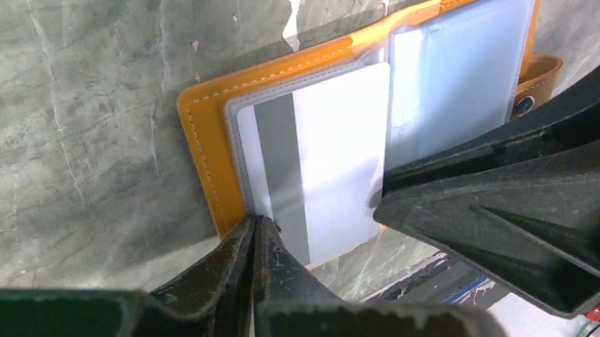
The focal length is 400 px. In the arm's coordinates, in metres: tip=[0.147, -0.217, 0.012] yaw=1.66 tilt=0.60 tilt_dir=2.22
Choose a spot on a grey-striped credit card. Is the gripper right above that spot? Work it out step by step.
Grey-striped credit card: at (307, 135)
Where the gripper would land: (262, 214)
Gap right in the picture ≈ 0.012 m
Gap up in the picture ≈ 0.035 m
Picture right, in the arm's axes = (cos(yaw), sin(yaw)) = (cos(1.66), sin(1.66)) = (-0.089, 0.996)
Picture up, in the arm's axes = (-sin(yaw), cos(yaw)) = (-0.996, -0.089)
Move = gap right * picture right + gap up * picture up = 0.012 * (-0.089, 0.996) + 0.035 * (-0.996, -0.089) = (-0.036, 0.009) m
Goal = tip + move = (0.147, -0.217) + (-0.036, 0.009) = (0.111, -0.208) m
Length of the move = sqrt((-0.036)^2 + 0.009^2) = 0.037 m
Lined up (within 0.02 m)? 0.037 >= 0.02, so no
